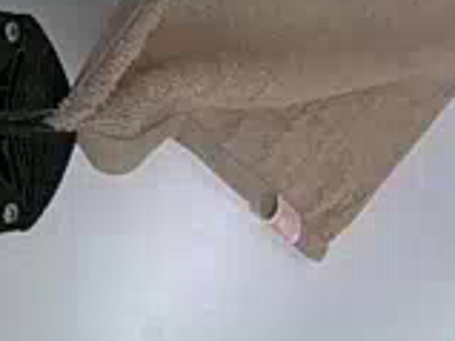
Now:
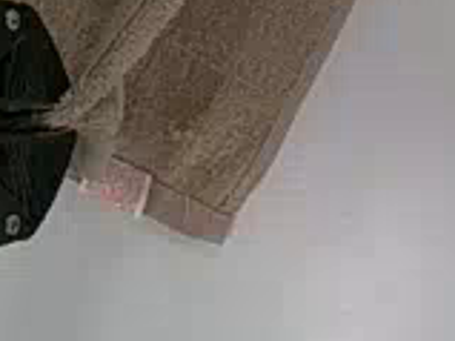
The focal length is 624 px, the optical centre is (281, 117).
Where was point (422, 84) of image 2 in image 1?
[449, 178]
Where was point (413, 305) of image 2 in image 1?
[415, 306]
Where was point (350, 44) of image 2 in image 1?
[421, 156]
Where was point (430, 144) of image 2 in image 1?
[445, 213]
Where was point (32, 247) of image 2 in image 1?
[236, 290]
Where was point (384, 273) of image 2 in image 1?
[406, 289]
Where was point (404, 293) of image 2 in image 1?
[413, 300]
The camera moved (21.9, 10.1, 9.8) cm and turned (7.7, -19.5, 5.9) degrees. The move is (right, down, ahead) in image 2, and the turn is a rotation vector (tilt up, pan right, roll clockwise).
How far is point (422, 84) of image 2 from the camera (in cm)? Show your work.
Same point in image 1: (449, 178)
Lens distortion: small
Corrected for the turn = (449, 178) rotated by (-7.7, 19.5, -5.9) degrees = (730, 250)
Shift in x = 730 - 422 = 308 px
Pixels from centre = 730 - 281 = 449 px
Depth = (focal length * move right - pixels from centre * move ahead) / shift = (624 * 21.9 - 449 * 9.8) / 308 = (13665.6 - 4400.2) / 308 = 9265.4 / 308 = 30.1 cm
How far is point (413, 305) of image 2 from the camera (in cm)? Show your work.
Same point in image 1: (415, 306)
Lens distortion: small
Corrected for the turn = (415, 306) rotated by (-7.7, 19.5, -5.9) degrees = (711, 411)
Shift in x = 711 - 413 = 298 px
Pixels from centre = 711 - 281 = 430 px
Depth = (focal length * move right - pixels from centre * move ahead) / shift = (624 * 21.9 - 430 * 9.8) / 298 = (13665.6 - 4214) / 298 = 9451.6 / 298 = 31.7 cm
